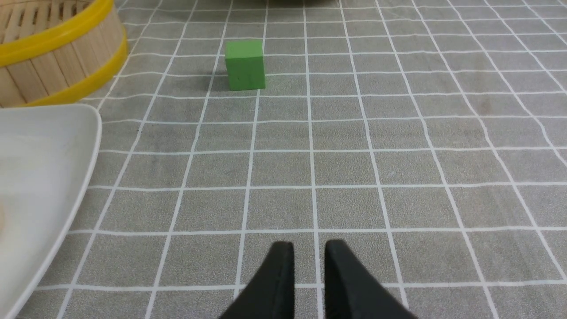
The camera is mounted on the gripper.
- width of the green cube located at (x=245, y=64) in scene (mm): 35
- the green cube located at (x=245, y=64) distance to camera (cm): 38
